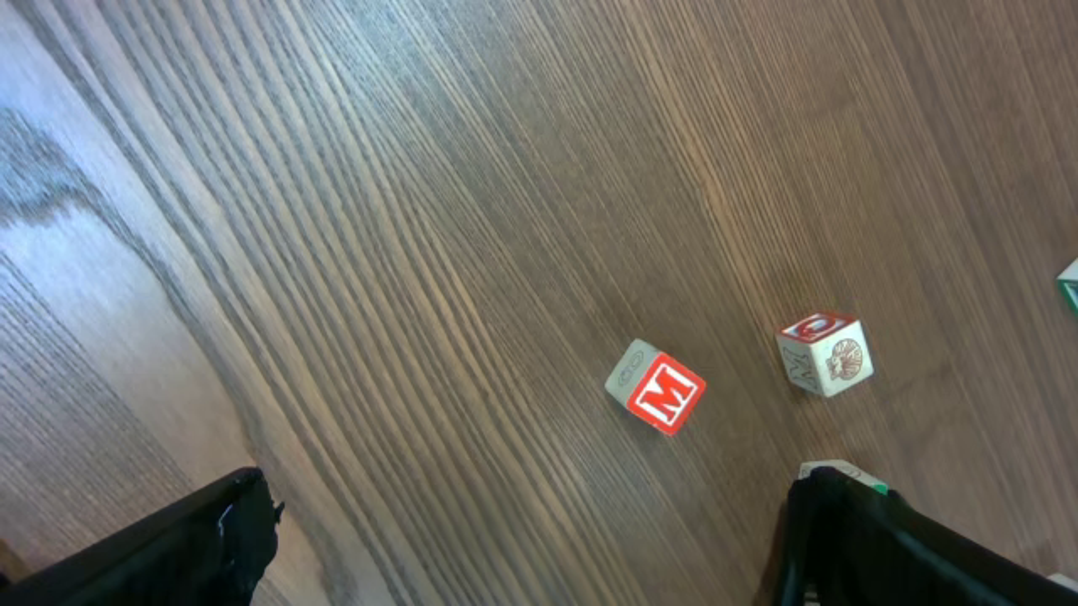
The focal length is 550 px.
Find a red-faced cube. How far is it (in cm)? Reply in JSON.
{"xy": [657, 388], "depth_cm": 24.8}
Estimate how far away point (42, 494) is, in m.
0.233
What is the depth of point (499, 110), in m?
0.246
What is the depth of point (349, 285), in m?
0.245
